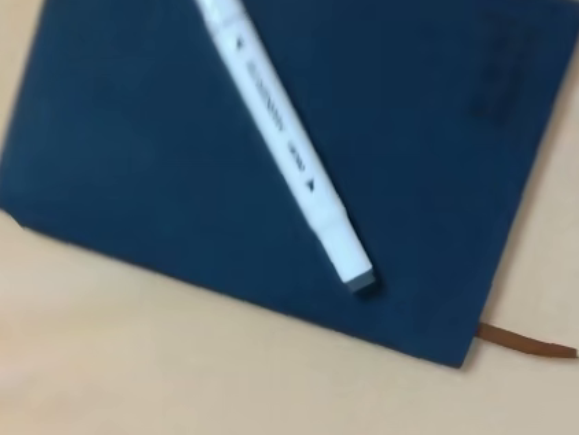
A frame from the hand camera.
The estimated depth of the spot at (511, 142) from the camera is 35.2 centimetres.
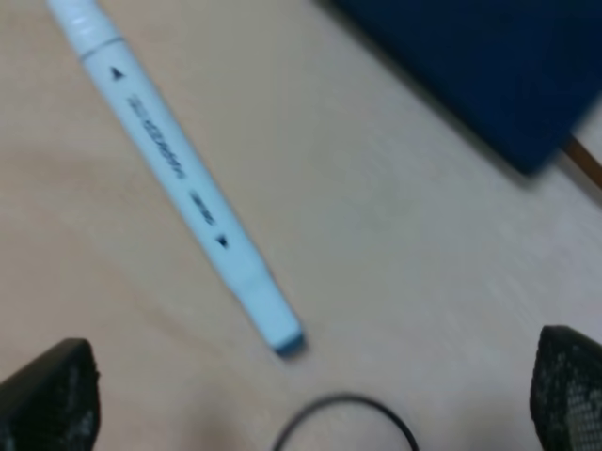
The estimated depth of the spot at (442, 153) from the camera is 20.8 centimetres.
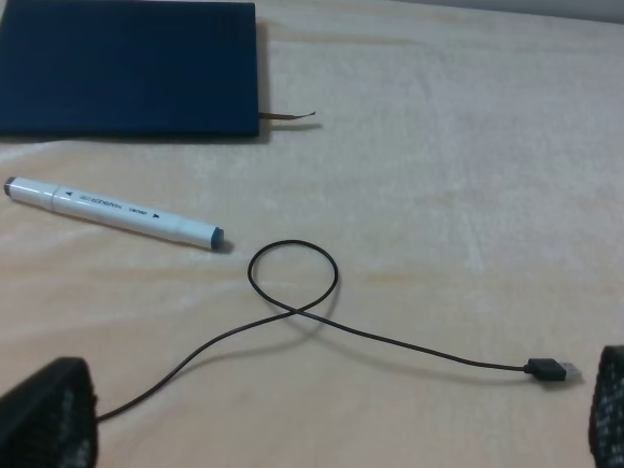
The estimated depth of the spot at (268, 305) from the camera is 41.6 centimetres.
